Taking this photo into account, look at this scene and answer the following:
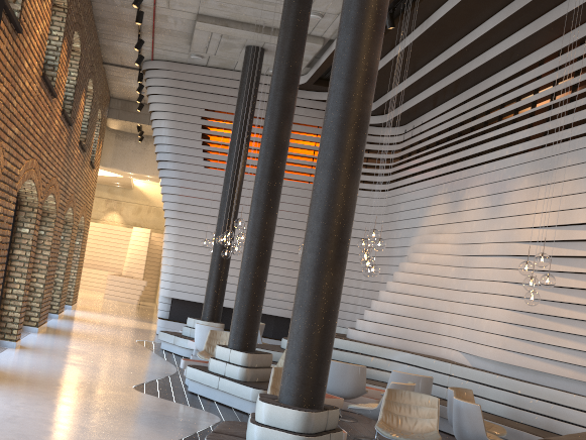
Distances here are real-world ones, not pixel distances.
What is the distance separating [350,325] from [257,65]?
603cm

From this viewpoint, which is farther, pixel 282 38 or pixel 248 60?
pixel 248 60

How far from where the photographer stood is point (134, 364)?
13795mm

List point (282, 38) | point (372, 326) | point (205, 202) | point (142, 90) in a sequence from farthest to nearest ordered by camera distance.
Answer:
point (142, 90) → point (205, 202) → point (372, 326) → point (282, 38)

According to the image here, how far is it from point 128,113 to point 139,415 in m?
17.4

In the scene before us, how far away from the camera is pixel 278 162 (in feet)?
38.1

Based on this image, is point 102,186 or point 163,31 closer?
point 163,31

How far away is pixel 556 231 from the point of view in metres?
11.1

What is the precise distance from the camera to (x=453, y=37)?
550 inches

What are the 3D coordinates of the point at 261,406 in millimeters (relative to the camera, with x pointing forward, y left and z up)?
(7017, 248, -1480)

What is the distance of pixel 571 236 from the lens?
10.7 meters

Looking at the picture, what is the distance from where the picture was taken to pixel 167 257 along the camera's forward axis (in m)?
20.2

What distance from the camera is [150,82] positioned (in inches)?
794

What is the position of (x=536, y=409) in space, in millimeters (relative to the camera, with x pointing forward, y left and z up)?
(11436, -3060, -2396)

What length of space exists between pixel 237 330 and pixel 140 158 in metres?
21.8

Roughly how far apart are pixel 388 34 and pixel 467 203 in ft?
10.1

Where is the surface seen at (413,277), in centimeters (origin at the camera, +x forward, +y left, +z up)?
(1481, -196, -94)

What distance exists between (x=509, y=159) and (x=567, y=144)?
1709 millimetres

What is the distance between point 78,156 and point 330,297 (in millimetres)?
12585

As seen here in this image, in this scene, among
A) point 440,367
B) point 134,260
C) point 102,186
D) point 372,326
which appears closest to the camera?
point 440,367

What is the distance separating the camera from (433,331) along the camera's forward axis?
14069 mm

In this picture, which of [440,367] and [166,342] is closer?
[440,367]

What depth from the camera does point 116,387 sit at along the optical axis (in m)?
11.1
